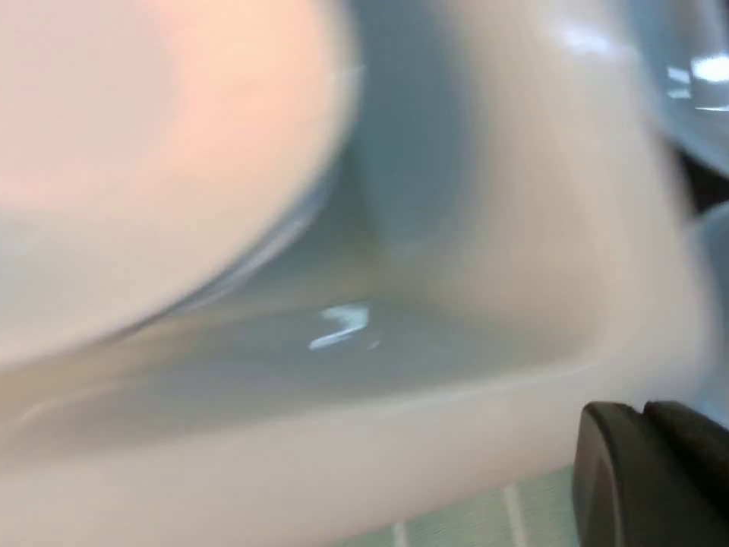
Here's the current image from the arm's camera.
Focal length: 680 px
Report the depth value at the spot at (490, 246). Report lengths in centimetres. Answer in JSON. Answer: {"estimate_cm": 18.5}
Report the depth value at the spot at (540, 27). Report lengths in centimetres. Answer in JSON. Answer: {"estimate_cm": 14.7}
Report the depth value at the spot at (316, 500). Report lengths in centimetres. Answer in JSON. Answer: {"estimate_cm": 12.7}
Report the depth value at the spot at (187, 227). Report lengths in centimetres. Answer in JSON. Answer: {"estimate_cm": 13.1}
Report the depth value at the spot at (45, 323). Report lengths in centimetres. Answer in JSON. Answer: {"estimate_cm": 12.5}
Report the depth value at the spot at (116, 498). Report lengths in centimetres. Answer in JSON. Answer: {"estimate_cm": 12.2}
